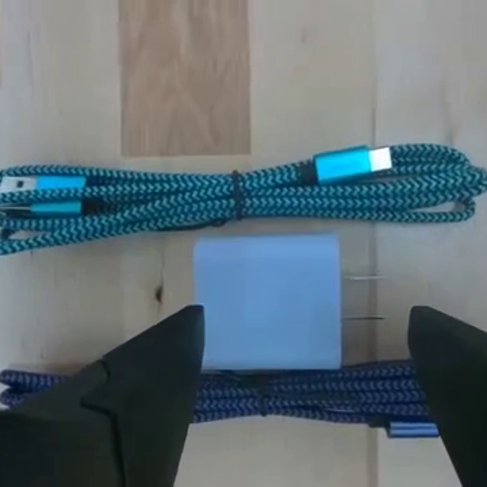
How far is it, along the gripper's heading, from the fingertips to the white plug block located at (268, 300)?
1.9 centimeters.
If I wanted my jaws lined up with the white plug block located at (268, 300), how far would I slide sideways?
Left by 1.0 centimeters.
